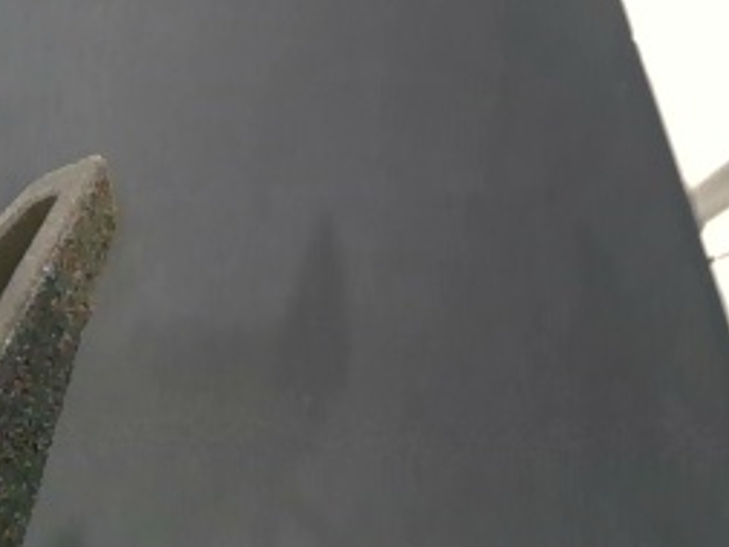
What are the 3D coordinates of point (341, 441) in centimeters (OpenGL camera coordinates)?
(-0.8, -5.6, -31.8)

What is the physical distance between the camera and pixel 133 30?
0.36 meters

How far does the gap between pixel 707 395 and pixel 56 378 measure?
31.9 cm

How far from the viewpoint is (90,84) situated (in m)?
0.34

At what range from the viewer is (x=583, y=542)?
330mm

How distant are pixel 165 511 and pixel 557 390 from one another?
14.8cm

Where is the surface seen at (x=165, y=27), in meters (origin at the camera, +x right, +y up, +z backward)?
(-0.077, 0.096, -0.361)

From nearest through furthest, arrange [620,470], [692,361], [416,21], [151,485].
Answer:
[151,485] → [620,470] → [692,361] → [416,21]

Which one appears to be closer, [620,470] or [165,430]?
[165,430]

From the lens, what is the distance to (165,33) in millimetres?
360

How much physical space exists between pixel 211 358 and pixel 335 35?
0.492ft

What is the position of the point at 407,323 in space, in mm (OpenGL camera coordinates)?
(16, -18, -343)

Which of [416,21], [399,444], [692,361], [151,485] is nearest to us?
[151,485]

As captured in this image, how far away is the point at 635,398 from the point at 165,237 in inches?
7.35

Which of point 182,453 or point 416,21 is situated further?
point 416,21

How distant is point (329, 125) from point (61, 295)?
0.27 metres

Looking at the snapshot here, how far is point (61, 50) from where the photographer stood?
34.3cm

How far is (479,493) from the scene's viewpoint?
0.33m

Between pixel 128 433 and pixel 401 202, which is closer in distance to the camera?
pixel 128 433

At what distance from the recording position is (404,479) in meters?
0.32

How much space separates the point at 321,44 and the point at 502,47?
0.09 metres

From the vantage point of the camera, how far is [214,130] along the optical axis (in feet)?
1.15

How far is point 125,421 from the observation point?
299 millimetres
